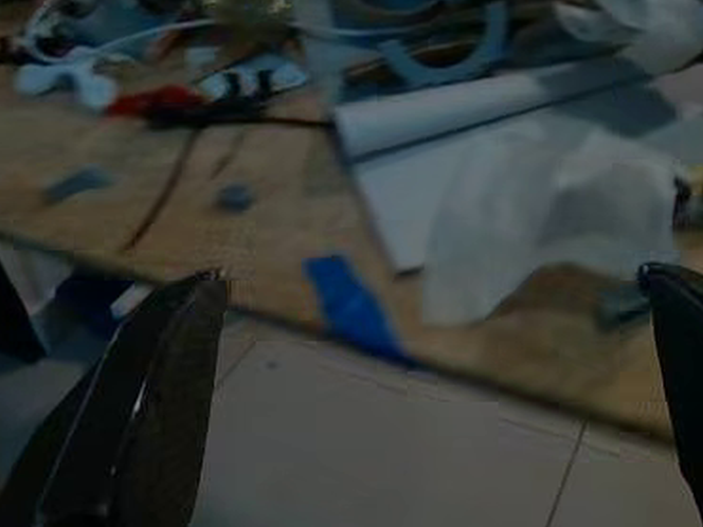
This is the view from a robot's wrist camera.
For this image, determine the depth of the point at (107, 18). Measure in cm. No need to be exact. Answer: about 50 centimeters
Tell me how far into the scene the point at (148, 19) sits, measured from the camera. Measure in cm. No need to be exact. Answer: about 50 centimeters
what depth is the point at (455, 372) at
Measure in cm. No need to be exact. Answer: about 24 centimeters
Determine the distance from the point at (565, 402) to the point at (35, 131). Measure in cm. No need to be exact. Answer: about 32 centimeters
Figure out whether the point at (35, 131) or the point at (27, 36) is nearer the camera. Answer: the point at (35, 131)
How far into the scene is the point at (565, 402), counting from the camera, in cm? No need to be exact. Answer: about 22 centimeters
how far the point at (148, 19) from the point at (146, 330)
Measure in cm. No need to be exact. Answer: about 45 centimeters
